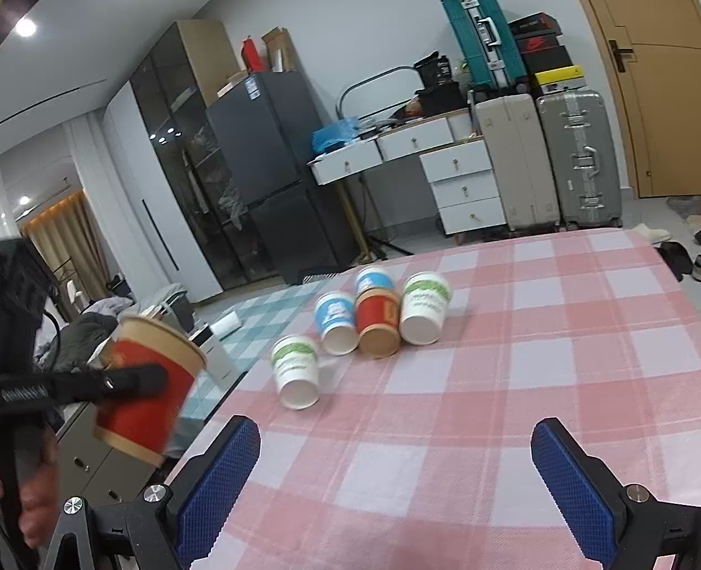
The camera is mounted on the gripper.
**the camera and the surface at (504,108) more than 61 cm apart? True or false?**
True.

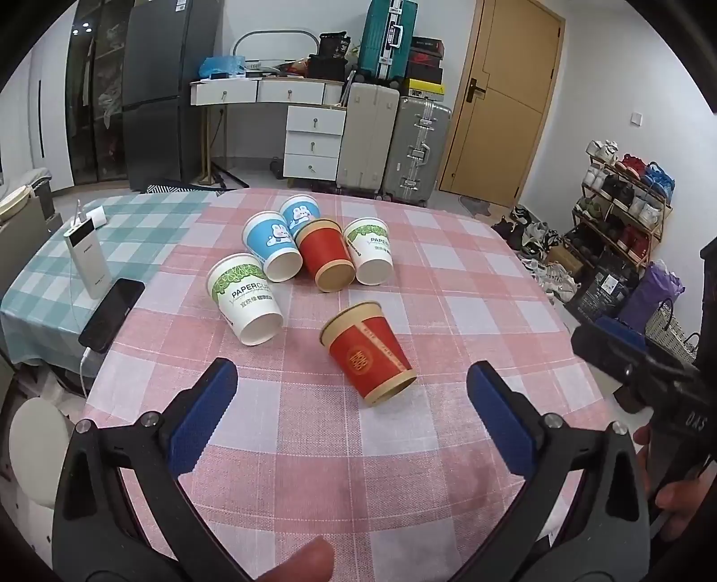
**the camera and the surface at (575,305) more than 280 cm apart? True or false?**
False.

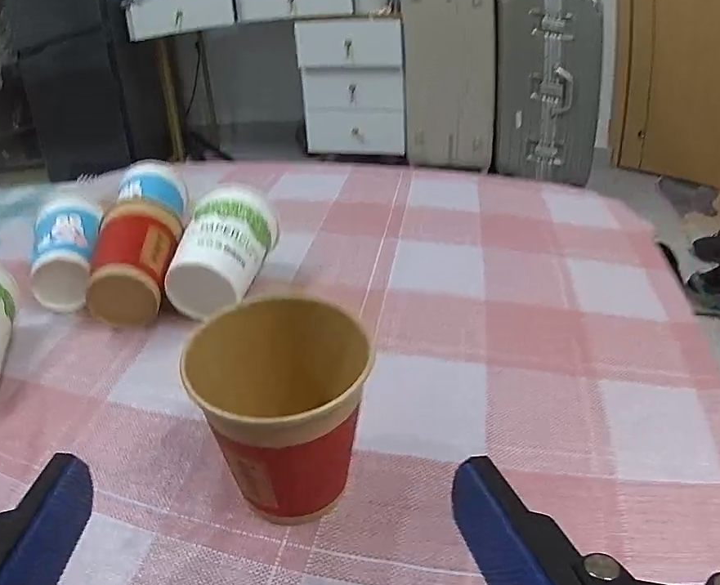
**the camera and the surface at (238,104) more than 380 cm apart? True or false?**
False.

